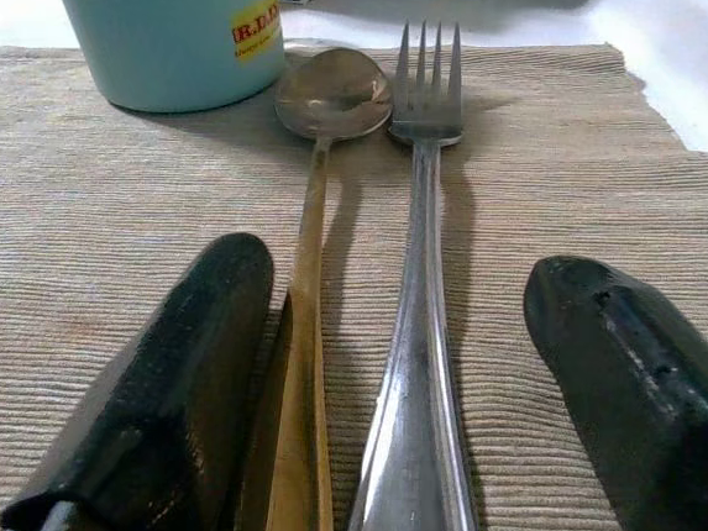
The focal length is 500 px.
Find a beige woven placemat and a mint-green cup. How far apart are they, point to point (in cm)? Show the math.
Beige woven placemat: pixel (115, 217), depth ≈ 12.3 cm
Mint-green cup: pixel (164, 20), depth ≈ 14.0 cm
Offset across the image ≈ 5.7 cm
Depth offset = 14.0 - 12.3 = 1.7 cm
Total distance = √(offset across the image² + depth offset²) = √(5.7² + 1.7²) = 5.9 cm
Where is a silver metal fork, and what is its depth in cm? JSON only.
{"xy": [421, 316], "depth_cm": 9.6}
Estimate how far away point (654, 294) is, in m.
0.075
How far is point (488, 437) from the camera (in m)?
0.081
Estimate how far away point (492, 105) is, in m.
0.165
